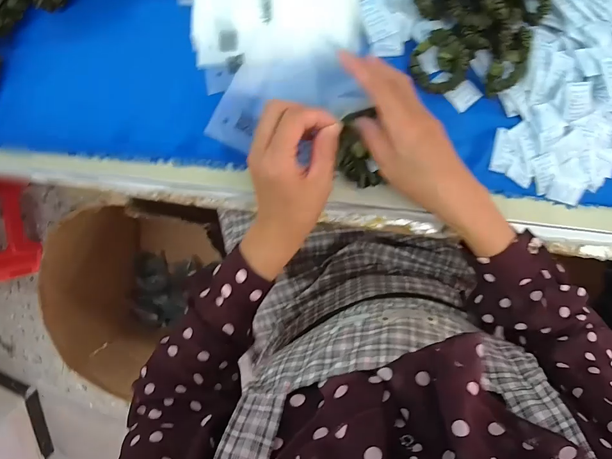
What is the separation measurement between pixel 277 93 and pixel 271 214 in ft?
0.382

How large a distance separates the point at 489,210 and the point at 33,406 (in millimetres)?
1804

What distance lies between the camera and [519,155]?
1.239ft

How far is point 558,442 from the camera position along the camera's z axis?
6.82 inches

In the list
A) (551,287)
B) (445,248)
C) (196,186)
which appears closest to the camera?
(551,287)

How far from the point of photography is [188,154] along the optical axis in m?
0.417

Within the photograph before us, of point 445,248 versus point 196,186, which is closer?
point 196,186

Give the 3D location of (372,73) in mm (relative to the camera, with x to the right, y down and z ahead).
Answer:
(55, -136, 319)

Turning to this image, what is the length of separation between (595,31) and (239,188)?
43.4 centimetres

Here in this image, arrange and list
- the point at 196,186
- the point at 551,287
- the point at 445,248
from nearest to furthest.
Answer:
the point at 551,287 → the point at 196,186 → the point at 445,248

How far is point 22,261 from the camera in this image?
1199 mm

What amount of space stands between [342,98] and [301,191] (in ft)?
0.325

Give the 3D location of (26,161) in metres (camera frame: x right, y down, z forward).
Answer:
(-0.391, -0.085, 0.435)

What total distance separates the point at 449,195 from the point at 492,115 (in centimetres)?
13.9

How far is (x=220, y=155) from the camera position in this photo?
415mm

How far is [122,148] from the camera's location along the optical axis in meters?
0.418

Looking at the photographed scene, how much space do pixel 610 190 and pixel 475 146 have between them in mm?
202

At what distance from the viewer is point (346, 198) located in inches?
16.07

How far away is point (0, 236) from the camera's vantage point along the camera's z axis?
120.7 centimetres

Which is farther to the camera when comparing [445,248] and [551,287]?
[445,248]

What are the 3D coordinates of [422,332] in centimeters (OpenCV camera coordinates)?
(9.1, 8.3, 29.8)

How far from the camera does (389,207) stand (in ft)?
1.333
